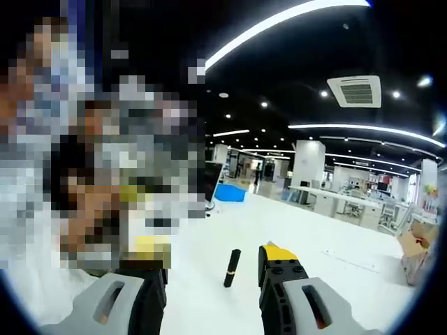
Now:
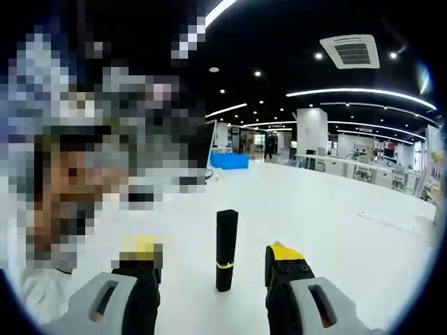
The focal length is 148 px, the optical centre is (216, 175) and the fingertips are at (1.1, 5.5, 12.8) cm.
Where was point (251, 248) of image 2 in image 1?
[248, 271]
